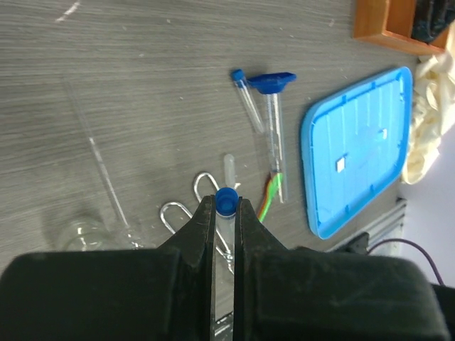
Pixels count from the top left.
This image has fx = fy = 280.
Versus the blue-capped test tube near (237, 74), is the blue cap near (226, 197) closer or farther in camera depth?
Closer

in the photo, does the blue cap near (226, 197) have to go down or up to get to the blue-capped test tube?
Up

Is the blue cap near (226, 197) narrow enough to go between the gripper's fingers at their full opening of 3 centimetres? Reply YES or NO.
YES

